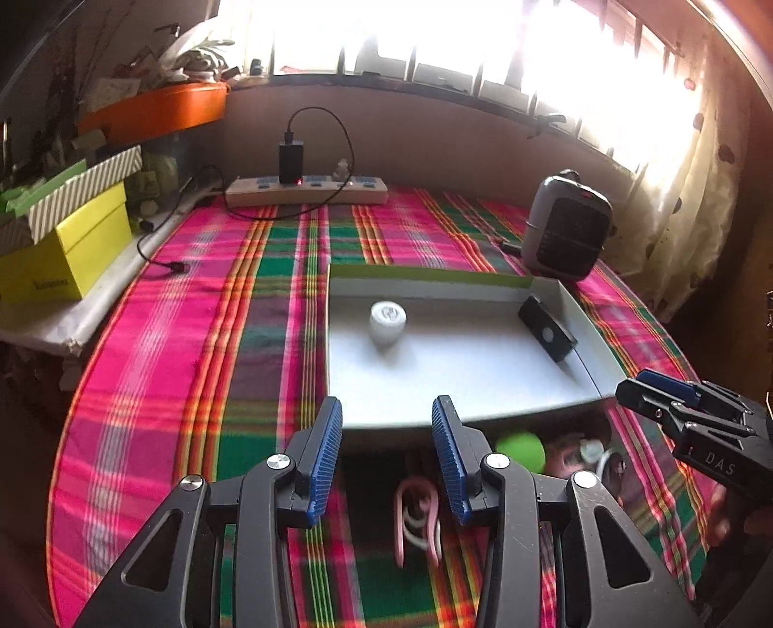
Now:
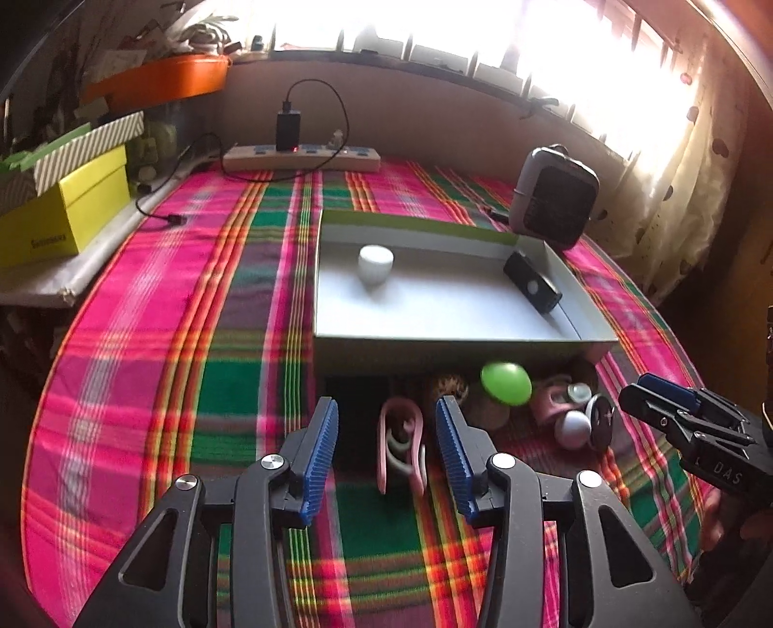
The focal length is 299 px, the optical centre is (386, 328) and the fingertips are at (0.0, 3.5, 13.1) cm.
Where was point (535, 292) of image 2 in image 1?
[550, 340]
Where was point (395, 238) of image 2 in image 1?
[407, 289]
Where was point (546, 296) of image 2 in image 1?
[561, 344]
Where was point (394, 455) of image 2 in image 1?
[411, 531]
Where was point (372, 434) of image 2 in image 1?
[389, 513]
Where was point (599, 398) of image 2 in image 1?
[612, 454]
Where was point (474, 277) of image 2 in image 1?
[488, 327]
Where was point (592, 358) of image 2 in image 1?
[605, 406]
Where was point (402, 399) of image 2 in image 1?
[418, 478]
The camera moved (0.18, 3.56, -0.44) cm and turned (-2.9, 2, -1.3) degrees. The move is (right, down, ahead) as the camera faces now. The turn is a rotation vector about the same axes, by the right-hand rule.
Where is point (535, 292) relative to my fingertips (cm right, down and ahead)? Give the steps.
Same point in image 1: (550, 340)
Lens distortion: too large to triangulate
Depth ~ 25.8 cm
Right of the camera ~ 14.1 cm
Down from the camera ~ -3.5 cm
From the fingertips = (right, down, depth) - fingertips = (14.1, -3.5, 25.8) - (0.0, 3.5, 13.1) = (14.1, -7.0, 12.7) cm
Between the fingers? no
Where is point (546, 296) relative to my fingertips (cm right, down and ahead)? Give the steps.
Same point in image 1: (561, 344)
Lens distortion: too large to triangulate
Depth ~ 24.7 cm
Right of the camera ~ 14.8 cm
Down from the camera ~ -3.0 cm
From the fingertips = (right, down, depth) - fingertips = (14.8, -3.0, 24.7) - (0.0, 3.5, 13.1) = (14.8, -6.5, 11.6) cm
Between the fingers? no
